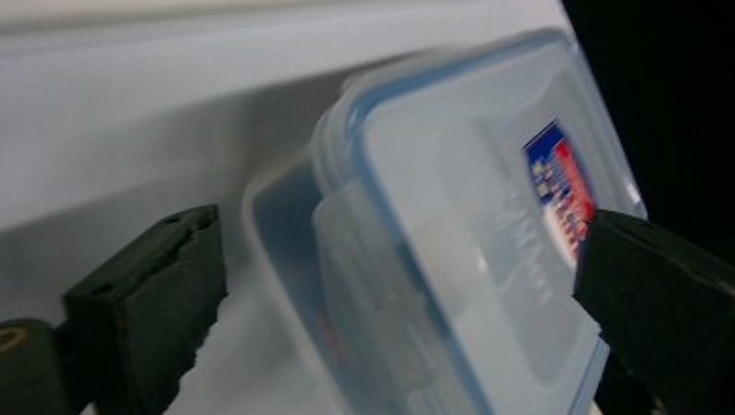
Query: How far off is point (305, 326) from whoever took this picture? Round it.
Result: 0.15 m
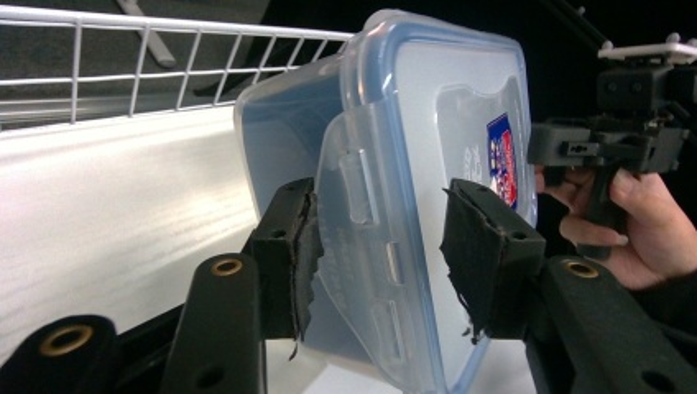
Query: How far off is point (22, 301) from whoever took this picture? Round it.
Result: 0.26 m
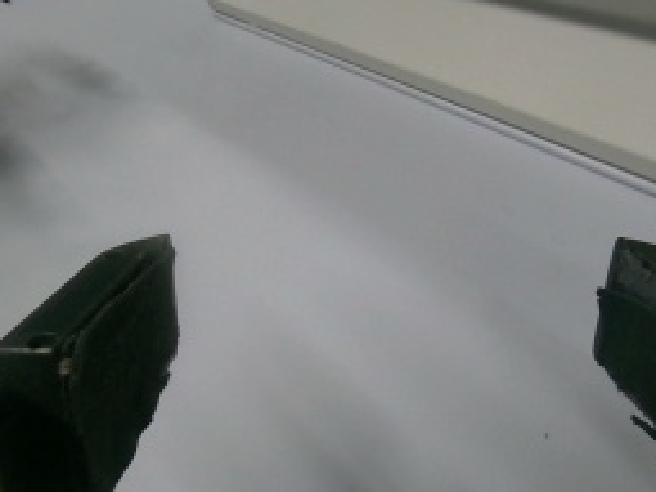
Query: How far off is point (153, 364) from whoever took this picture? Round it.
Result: 0.08 m
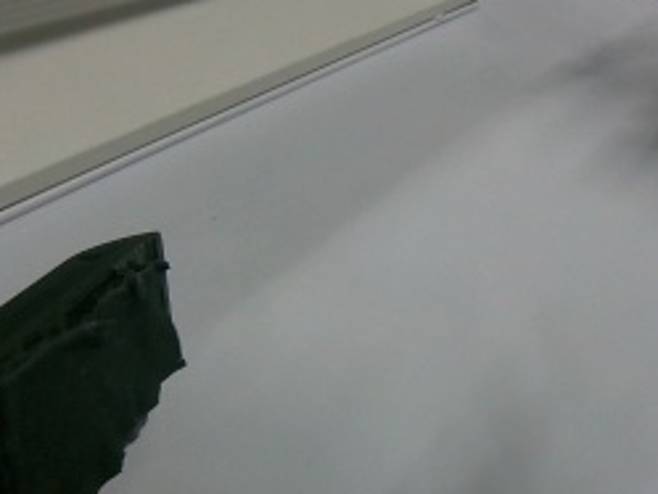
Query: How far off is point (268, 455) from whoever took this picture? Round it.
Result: 0.16 m
